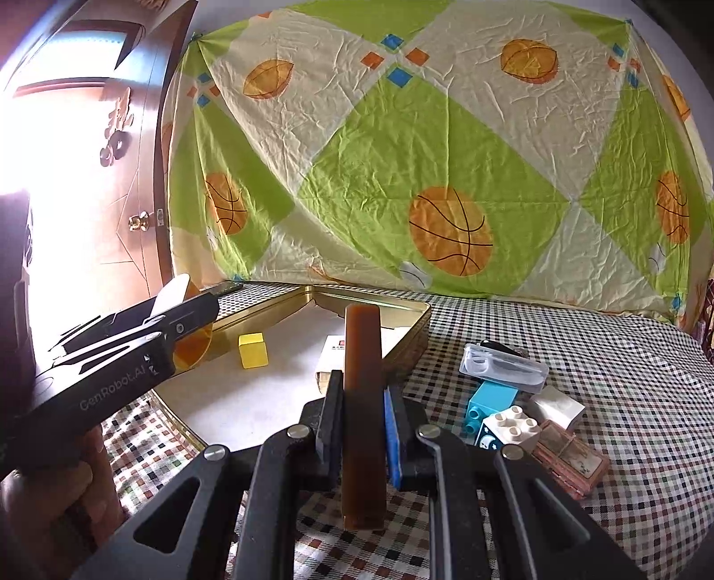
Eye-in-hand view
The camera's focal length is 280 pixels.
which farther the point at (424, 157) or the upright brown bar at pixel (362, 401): the point at (424, 157)
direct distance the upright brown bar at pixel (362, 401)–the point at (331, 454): 3.2 centimeters
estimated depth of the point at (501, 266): 43.8 centimeters
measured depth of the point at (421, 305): 32.8 centimeters
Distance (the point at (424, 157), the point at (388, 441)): 46.5 centimeters
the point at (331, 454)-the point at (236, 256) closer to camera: the point at (331, 454)
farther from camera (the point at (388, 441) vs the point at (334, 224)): the point at (334, 224)
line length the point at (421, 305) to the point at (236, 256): 47.4 centimeters
